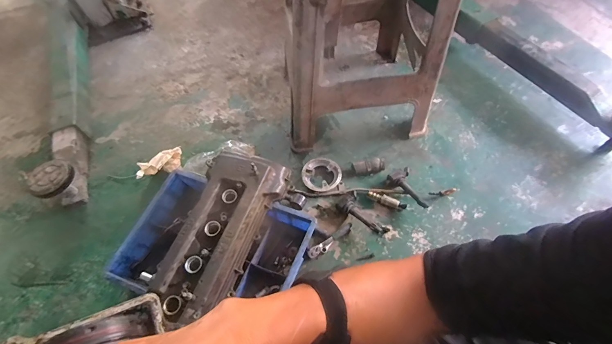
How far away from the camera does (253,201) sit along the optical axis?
0.702 meters

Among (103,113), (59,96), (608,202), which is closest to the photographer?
(608,202)

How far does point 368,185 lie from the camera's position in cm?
92.6

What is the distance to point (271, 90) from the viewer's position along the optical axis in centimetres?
113.7

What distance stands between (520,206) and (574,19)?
910mm

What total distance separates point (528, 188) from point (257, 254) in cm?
78.7

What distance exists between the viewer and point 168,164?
38.05 inches

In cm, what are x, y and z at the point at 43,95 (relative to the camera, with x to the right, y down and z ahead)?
(-109.6, -31.9, 126.0)

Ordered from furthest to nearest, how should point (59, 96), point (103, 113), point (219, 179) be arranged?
1. point (103, 113)
2. point (59, 96)
3. point (219, 179)

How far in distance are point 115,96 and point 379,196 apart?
1081 millimetres

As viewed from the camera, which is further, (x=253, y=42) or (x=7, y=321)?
(x=253, y=42)

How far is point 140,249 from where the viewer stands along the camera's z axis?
802 millimetres

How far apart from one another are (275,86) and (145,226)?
65.9 cm

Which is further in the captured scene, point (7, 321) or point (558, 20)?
point (558, 20)

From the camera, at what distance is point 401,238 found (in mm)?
812

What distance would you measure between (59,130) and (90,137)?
90mm

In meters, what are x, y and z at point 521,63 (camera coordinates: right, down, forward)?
(0.717, -0.362, 1.005)

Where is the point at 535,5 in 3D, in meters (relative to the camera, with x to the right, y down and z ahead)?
(0.947, -0.687, 1.247)

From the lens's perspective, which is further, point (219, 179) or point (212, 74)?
point (212, 74)

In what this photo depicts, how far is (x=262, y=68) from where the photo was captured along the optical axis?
46.82 inches

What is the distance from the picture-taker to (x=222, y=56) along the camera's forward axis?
4.084ft

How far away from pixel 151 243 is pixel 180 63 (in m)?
0.808

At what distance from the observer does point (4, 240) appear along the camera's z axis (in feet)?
2.961
